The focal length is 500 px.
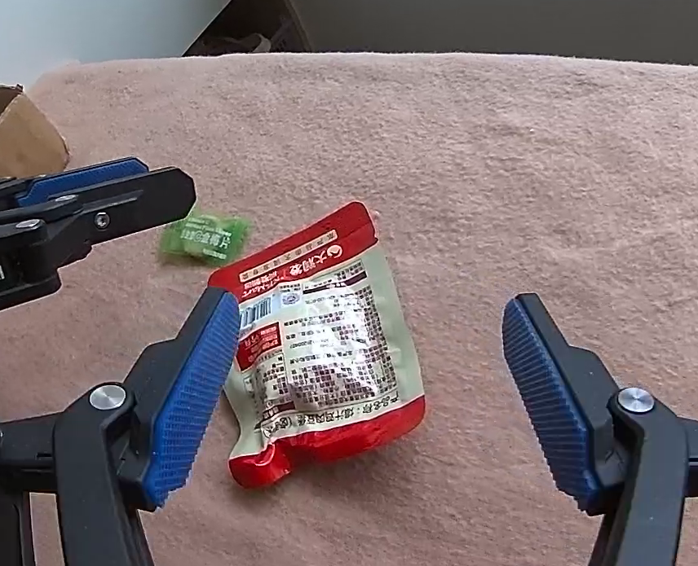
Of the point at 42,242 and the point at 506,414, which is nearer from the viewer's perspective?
the point at 42,242

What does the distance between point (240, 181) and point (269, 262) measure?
0.06 meters

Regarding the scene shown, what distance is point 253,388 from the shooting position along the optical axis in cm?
17.6

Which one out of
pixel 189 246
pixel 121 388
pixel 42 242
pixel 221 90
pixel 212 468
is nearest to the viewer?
pixel 121 388

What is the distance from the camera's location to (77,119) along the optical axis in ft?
1.12

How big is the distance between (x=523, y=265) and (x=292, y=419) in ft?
0.32

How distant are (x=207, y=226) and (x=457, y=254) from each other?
0.12 metres

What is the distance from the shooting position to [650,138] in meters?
0.18

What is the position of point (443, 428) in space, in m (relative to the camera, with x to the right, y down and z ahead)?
(0.030, 0.049, 0.159)

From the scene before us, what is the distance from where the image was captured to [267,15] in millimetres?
791

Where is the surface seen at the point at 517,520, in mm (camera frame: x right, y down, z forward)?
(50, 76, 138)

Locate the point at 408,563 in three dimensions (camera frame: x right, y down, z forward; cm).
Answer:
(1.7, 9.1, 14.1)

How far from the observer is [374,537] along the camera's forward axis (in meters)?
0.15

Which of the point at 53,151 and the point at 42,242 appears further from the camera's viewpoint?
the point at 53,151

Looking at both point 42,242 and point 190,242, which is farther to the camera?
point 190,242

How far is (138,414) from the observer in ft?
0.25

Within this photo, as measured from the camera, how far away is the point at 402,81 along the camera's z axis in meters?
0.24

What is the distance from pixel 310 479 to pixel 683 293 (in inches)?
5.62

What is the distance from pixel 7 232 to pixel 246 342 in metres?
0.10

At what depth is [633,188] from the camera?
0.564ft

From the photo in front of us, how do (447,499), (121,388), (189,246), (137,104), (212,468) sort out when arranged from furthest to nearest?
1. (137,104)
2. (189,246)
3. (212,468)
4. (447,499)
5. (121,388)

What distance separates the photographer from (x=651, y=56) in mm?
588

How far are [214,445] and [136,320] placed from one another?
0.08m
